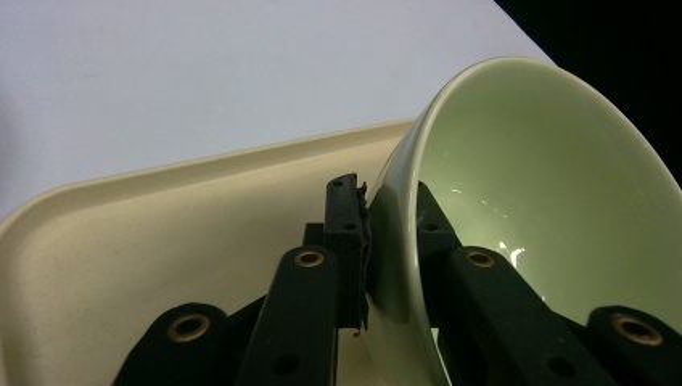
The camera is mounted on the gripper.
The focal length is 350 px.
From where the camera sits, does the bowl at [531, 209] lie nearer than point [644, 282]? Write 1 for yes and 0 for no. 0
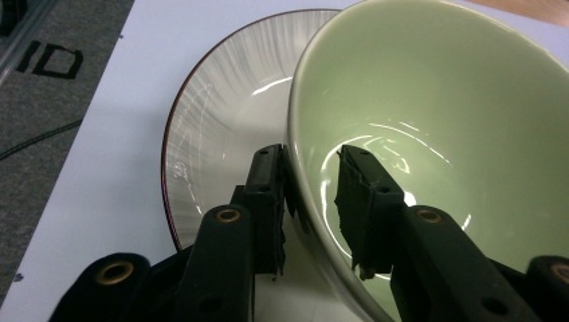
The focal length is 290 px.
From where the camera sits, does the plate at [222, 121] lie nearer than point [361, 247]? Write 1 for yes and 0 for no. 0
